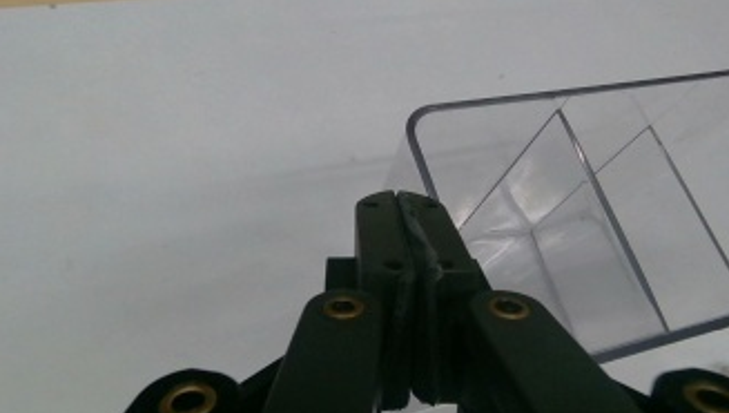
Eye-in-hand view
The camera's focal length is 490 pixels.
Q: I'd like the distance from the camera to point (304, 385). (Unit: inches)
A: 2.3 inches.
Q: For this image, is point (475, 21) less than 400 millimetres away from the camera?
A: Yes.
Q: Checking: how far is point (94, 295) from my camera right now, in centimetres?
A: 17.7 centimetres.
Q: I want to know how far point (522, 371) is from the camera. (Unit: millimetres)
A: 61 millimetres.
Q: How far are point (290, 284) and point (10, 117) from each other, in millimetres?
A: 140 millimetres.
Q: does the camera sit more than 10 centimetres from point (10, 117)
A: Yes.
